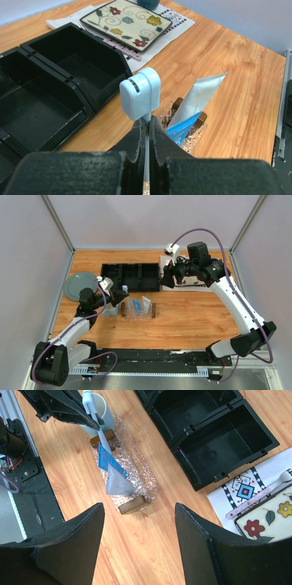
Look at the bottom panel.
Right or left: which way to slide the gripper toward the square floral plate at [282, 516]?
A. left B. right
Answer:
B
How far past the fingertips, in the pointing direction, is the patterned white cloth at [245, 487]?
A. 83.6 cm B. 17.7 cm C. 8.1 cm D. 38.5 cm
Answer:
B
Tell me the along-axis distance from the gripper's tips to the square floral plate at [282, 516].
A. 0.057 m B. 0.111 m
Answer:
B
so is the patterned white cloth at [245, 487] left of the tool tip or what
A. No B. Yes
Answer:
A
